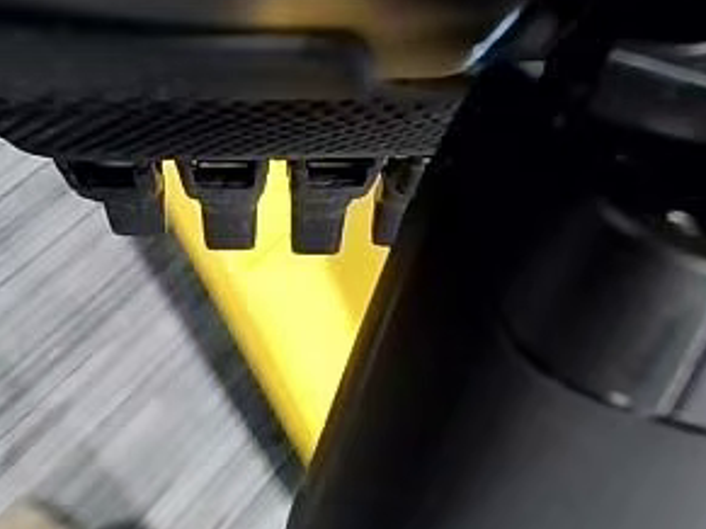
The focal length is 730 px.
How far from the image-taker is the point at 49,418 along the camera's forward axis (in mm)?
711

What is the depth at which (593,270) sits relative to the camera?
0.209 ft

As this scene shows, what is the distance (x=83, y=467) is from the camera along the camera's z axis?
2.471 ft

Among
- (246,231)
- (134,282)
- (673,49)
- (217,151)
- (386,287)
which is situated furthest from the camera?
(134,282)

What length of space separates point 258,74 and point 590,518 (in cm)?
5.3

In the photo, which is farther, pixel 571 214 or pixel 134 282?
pixel 134 282

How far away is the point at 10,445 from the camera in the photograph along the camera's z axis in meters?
0.681

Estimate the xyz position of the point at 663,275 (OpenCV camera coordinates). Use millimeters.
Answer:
(25, 1, 62)

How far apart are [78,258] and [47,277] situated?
1.51 inches

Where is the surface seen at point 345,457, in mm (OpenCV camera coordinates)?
(-1, 23, 88)

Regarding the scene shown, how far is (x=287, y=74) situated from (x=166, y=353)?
79.3cm

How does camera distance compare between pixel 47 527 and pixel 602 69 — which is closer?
pixel 602 69

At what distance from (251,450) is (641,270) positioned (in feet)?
3.113

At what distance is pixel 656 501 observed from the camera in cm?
7.2

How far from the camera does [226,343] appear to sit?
0.899 meters

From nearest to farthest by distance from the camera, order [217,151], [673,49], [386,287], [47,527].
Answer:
[673,49]
[386,287]
[217,151]
[47,527]

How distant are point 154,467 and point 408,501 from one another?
813mm

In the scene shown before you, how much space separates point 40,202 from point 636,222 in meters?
0.688

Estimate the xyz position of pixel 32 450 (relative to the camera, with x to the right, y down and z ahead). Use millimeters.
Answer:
(-316, 184, 699)

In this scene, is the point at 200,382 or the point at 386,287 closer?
the point at 386,287

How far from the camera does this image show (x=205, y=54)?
0.063 m

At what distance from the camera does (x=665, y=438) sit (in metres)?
0.068

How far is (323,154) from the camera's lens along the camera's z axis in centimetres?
10.8
